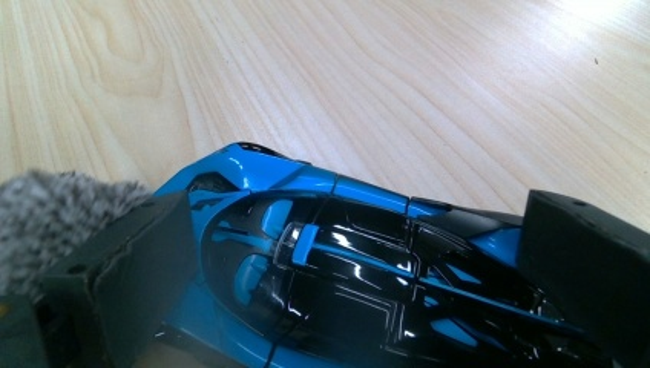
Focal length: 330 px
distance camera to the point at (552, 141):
15 cm
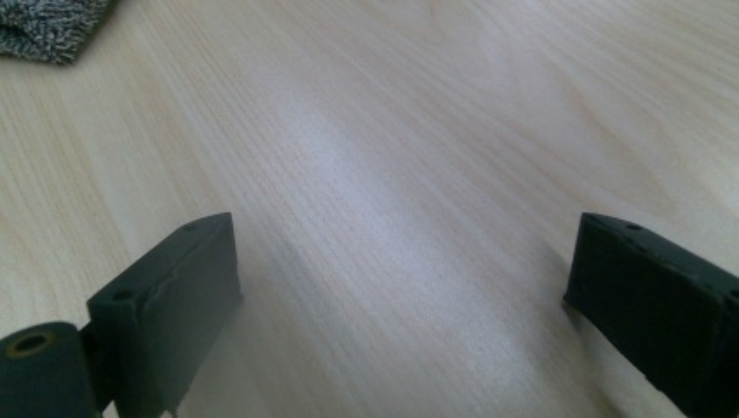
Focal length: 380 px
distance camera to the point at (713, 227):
11 cm
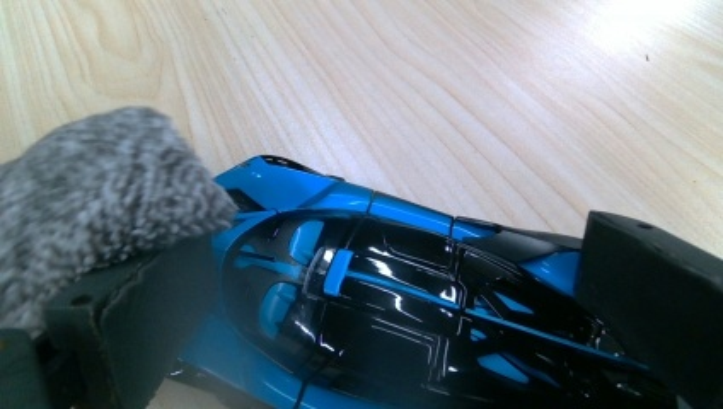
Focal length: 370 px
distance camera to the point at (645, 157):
15 cm
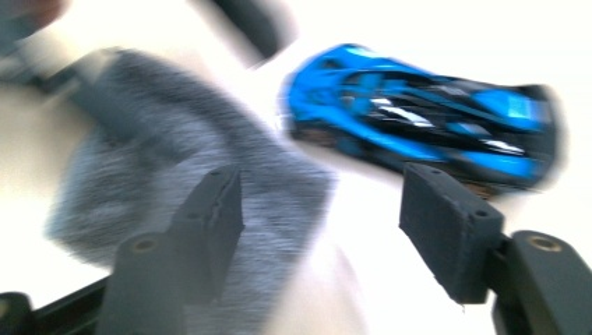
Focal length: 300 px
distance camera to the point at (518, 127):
16 cm
